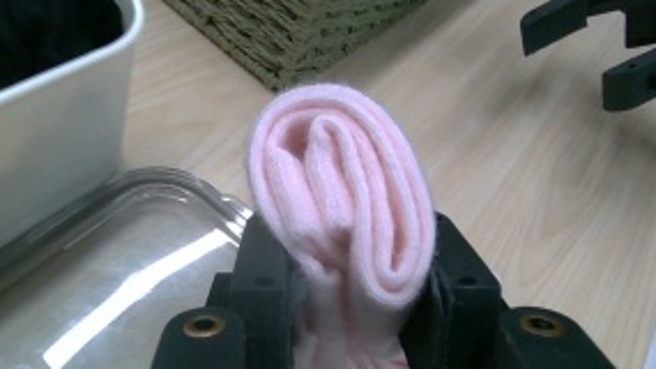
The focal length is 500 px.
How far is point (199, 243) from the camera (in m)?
0.208
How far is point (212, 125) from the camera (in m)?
0.246
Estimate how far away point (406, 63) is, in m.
0.322
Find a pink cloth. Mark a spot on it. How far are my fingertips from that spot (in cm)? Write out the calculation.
Where the fingertips would meet: at (340, 247), depth: about 11.4 cm
Pink cloth: at (341, 197), depth: about 8.7 cm
Ahead = object depth - fingertip depth = 8.7 - 11.4 = -2.7 cm
Right of the fingertips: about -0.2 cm
Down from the fingertips: about -1.0 cm
Total distance = sqrt(ahead^2 + right^2 + down^2) = sqrt((-2.7)^2 + (-0.2)^2 + (-1.0)^2) = 2.9 cm
